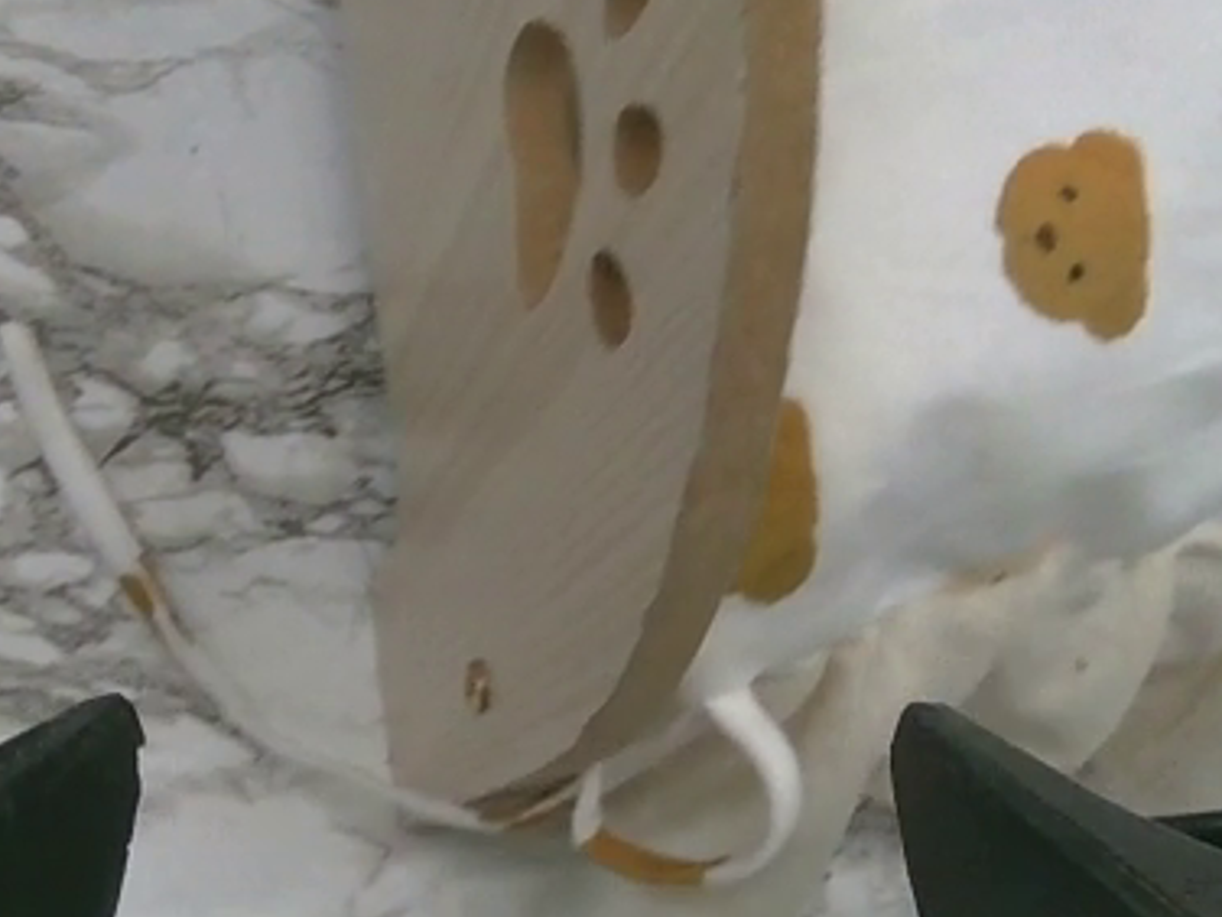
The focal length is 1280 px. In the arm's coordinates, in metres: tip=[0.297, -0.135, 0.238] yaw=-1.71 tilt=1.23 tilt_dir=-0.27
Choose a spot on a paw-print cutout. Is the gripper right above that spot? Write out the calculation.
Paw-print cutout: at (544, 82)
Where the gripper would land: (277, 892)
Error right in the image ≈ 0.019 m
Error up in the image ≈ 0.137 m
Image right, in the arm's axes = (cos(yaw), sin(yaw)) = (cos(-1.71), sin(-1.71)) = (-0.139, -0.990)
Image up, in the arm's axes = (-sin(yaw), cos(yaw)) = (0.990, -0.139)
Move = error right * image right + error up * image up = 0.019 * (-0.139, -0.990) + 0.137 * (0.990, -0.139) = (0.133, -0.038) m
Target = tip + move = (0.297, -0.135) + (0.133, -0.038) = (0.430, -0.173) m
Length of the move = sqrt(0.133^2 + (-0.038)^2) = 0.138 m
Lined up (within 0.02 m)? 0.138 >= 0.02, so no
